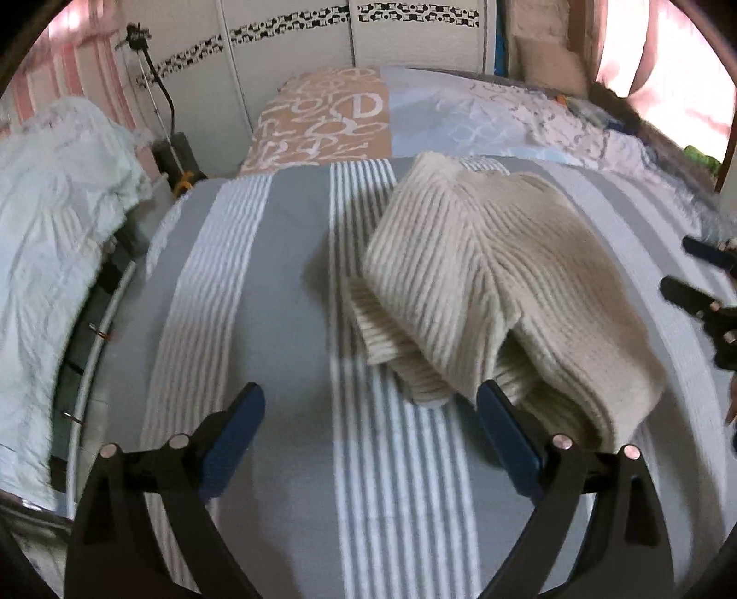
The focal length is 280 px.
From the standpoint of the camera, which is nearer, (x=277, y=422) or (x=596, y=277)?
(x=596, y=277)

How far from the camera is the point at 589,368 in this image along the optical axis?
0.358ft

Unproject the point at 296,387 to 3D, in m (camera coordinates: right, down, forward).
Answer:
(-0.054, 0.062, 0.197)

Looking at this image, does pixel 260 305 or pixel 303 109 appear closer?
pixel 260 305

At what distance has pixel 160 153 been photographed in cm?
150.0

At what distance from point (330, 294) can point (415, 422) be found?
0.424 feet

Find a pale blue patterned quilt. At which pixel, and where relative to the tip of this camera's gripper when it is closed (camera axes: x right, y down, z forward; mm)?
(484, 120), offset (403, -677, 653)

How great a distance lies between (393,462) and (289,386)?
0.093 metres

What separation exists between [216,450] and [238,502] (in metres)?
0.130

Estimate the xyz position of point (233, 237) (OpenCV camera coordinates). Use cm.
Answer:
(-16.2, -7.9, 30.4)

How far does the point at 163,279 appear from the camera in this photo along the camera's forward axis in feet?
0.896

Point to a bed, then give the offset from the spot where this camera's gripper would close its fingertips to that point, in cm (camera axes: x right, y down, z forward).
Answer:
(277,323), offset (-7.8, -1.8, 10.0)

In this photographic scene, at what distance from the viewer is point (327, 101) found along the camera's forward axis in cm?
97.5

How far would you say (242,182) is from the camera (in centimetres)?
38.0

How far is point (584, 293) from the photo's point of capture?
138 mm

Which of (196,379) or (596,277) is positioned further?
(196,379)

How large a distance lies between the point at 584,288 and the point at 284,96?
1441 millimetres

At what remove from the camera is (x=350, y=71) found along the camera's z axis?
1251 millimetres

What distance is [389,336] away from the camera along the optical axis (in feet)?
0.594
